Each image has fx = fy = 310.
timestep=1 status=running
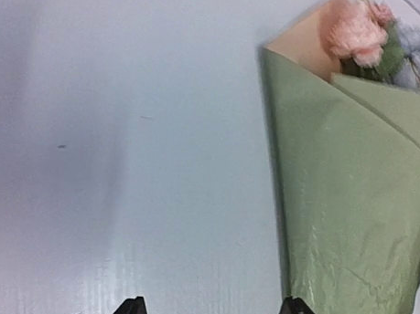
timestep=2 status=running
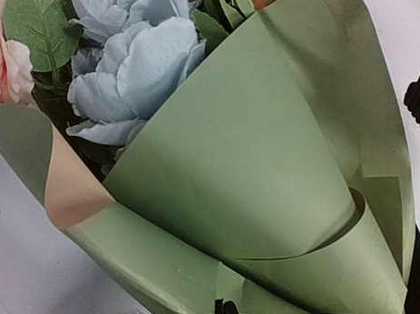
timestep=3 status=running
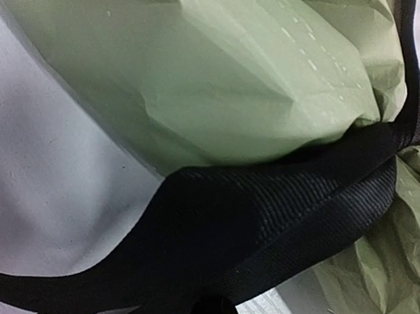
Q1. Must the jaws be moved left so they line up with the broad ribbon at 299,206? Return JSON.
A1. {"value": false}

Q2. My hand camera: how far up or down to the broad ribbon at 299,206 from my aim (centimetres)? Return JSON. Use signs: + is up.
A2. {"up_cm": 4.9}

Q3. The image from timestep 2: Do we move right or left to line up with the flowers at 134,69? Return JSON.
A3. {"value": "left"}

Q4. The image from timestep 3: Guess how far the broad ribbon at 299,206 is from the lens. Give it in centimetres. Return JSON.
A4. {"value_cm": 6.5}

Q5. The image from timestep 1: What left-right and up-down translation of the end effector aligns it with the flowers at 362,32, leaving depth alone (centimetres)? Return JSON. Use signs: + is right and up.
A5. {"right_cm": 15.9, "up_cm": 7.9}

